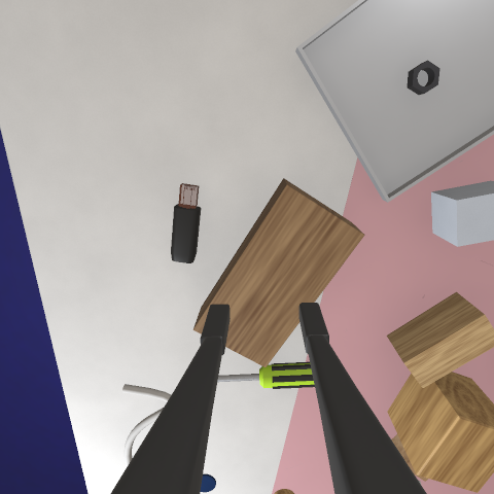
The left-right offset of the block at pixel [280, 271] with respect to the end effector is 0.4 in to the right.
From the fingertips, the distance to the plug at pixel [185, 224] comes to 3.9 in.
The lateral shift required before the jaws line up with the block at pixel [452, 430] is 5.0 in to the right.
Aiming the tool tip at the screwdriver without moving forward requires 0.4 in to the right and 4.0 in down.
The z-distance from the camera to the block at pixel [280, 271] is 8.7 in.
Distance from the claw tips to the block at pixel [444, 339] is estimated at 5.9 in.
Distance from the fingertips to pixel [287, 383]: 5.2 in.
The tool-frame vertical offset from the gripper line to the nut comes out to 4.5 in up.
